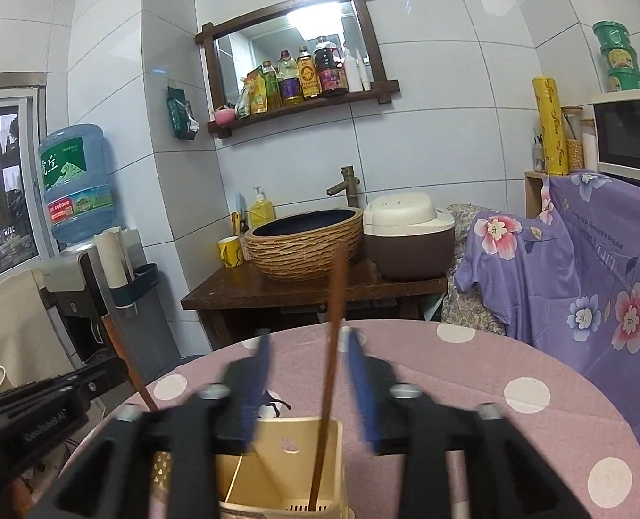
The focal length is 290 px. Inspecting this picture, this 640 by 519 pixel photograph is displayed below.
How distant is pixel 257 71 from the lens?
0.929 m

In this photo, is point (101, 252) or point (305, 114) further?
point (305, 114)

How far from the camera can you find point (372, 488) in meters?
0.228

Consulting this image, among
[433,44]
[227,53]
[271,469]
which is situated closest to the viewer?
[271,469]

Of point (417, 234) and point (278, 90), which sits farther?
point (278, 90)

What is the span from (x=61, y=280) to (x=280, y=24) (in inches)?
50.30

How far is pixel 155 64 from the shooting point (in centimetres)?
73.2

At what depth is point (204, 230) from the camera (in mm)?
1032

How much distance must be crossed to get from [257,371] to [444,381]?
35.3 cm

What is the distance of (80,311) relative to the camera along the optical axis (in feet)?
2.273

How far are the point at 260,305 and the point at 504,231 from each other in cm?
68.0

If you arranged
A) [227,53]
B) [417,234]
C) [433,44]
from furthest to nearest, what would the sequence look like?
[227,53] > [433,44] > [417,234]

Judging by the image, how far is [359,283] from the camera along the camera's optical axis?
742 millimetres

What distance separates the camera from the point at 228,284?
0.916 meters

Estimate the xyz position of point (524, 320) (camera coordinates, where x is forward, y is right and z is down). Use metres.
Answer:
(0.572, 0.503, 0.148)

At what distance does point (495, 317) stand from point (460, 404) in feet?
1.331

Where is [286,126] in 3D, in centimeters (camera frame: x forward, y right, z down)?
(106.7, -13.1, -52.9)

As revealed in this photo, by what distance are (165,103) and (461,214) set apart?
1.073 m

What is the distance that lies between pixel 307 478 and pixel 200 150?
1143 mm

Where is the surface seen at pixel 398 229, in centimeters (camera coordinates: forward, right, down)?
(63.5, 17.6, -6.7)

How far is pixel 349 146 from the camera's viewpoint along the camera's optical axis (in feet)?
3.454

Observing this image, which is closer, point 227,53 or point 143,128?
point 143,128

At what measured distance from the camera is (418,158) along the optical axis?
102.3 centimetres
